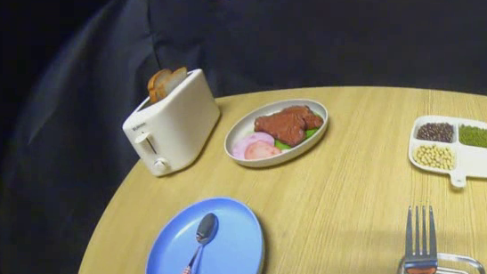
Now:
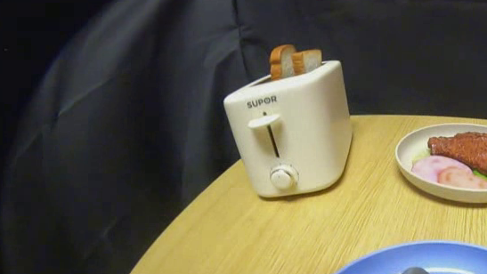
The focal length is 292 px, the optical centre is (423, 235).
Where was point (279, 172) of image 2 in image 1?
[158, 162]
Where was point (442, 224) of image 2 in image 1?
[240, 183]
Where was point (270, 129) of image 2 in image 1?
[147, 140]
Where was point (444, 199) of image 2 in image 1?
[245, 166]
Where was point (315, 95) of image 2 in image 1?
[169, 114]
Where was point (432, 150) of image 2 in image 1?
[255, 128]
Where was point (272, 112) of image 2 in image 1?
[146, 131]
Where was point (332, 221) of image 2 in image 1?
[186, 189]
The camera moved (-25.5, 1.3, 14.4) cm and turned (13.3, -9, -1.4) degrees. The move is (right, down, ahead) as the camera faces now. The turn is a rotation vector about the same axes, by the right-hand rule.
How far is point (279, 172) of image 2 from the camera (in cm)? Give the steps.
In image 1: (158, 162)
Lens distortion: too large to triangulate
Depth ≈ 31.1 cm
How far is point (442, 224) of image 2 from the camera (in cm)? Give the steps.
In image 1: (240, 183)
Lens distortion: too large to triangulate
Depth ≈ 31.3 cm
